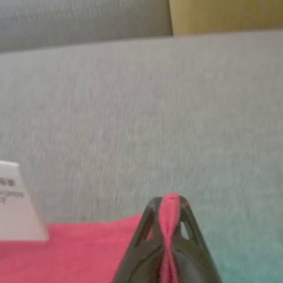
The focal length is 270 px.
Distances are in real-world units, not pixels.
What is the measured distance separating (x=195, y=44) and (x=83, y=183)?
160mm

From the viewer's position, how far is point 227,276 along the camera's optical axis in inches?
4.33

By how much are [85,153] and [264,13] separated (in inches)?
10.77

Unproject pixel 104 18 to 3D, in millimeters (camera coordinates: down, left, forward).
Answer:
(-159, 47, 389)

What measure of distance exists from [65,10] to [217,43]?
0.231 m

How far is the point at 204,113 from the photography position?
177mm

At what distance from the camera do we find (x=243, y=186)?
137 millimetres

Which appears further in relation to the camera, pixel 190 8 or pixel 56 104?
pixel 190 8

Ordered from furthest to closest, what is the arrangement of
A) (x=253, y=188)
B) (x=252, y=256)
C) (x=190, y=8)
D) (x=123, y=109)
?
(x=190, y=8) > (x=123, y=109) > (x=253, y=188) > (x=252, y=256)

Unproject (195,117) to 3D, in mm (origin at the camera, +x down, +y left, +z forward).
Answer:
(-15, -34, 175)

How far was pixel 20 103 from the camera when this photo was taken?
20.5 cm

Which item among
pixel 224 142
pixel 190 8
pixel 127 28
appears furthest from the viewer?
pixel 127 28

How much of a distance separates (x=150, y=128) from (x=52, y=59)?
12.8 centimetres

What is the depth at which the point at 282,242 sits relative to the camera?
0.116 meters

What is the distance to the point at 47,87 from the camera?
21.7 cm

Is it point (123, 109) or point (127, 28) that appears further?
point (127, 28)

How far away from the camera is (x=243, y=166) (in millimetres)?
146

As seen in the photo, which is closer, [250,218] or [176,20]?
[250,218]

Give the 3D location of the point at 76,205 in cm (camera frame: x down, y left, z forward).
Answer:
(3.3, 3.4, 14.1)

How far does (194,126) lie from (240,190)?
51 mm

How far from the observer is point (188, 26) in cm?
36.9

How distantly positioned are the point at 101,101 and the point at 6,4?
28.7 cm

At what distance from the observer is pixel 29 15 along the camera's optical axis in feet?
1.272
